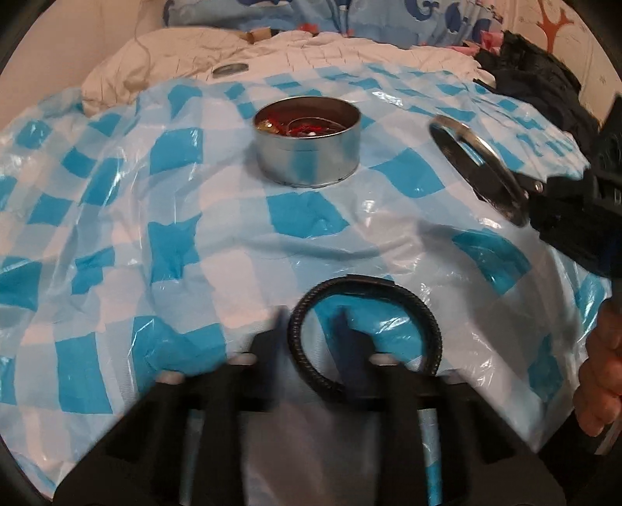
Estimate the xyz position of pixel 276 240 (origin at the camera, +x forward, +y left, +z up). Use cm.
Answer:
(15.8, 2.1, 0.9)

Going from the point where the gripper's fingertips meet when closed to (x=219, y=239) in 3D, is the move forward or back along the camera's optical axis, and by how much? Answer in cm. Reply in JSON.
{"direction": "forward", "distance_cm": 2.8}

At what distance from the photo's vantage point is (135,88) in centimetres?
42.3

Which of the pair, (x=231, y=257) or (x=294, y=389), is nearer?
(x=294, y=389)

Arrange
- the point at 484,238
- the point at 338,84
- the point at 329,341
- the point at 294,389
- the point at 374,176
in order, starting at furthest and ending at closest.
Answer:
the point at 338,84 → the point at 374,176 → the point at 484,238 → the point at 329,341 → the point at 294,389

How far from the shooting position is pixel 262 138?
0.174m

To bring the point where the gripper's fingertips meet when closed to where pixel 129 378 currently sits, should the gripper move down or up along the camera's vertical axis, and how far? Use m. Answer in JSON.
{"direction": "down", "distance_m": 0.027}

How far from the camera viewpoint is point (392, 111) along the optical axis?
23.3 centimetres

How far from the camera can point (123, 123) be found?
0.923 feet

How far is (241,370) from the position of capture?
7.5 centimetres

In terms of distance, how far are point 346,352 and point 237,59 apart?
83.2 centimetres

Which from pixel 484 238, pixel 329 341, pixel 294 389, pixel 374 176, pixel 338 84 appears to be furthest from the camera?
pixel 338 84

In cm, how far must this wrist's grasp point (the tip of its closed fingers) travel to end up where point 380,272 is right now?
5.1

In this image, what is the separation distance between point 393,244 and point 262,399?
0.409ft

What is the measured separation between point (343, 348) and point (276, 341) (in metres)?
0.029

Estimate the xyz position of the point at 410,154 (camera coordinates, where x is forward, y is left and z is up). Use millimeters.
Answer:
(207, -100, 98)

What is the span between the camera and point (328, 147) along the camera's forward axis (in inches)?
6.67

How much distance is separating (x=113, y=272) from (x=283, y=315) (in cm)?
14.2

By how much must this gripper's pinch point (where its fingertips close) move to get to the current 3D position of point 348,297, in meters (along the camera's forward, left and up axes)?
(0.003, -0.023, 0.010)

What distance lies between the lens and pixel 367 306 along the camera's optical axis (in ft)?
0.429

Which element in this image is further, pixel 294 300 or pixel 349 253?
pixel 349 253

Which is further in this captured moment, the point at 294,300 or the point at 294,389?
the point at 294,300

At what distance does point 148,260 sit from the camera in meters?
0.157

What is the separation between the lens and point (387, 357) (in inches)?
3.27

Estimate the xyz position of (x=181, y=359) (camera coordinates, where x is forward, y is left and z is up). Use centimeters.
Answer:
(9.3, 5.9, -4.9)

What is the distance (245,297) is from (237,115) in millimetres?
215

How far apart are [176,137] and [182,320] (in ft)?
0.611
